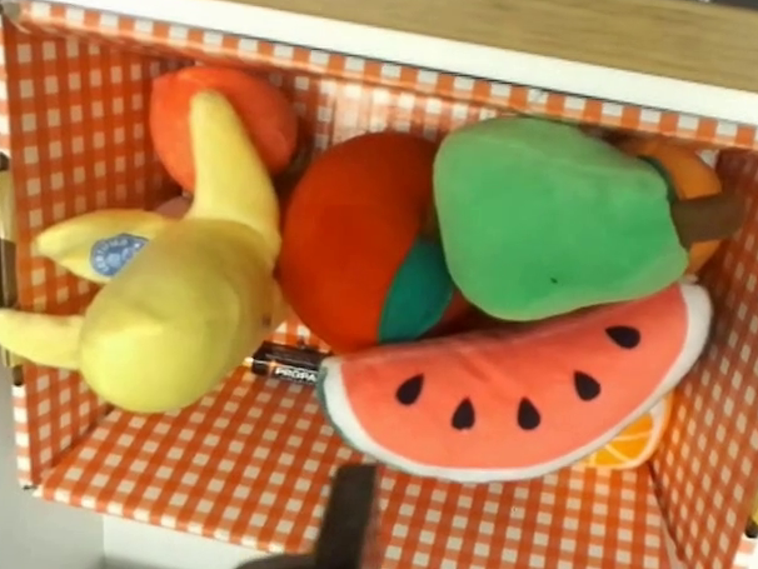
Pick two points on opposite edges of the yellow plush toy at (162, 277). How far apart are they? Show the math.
Physical size ≈ 9.9 cm
Endpoints: (63, 367), (270, 182)
Apparent size = √((270 - 63)² + (367 - 182)²) = 278 px
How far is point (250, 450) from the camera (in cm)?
39.9
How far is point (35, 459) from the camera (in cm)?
37.4
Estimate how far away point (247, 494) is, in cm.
38.0
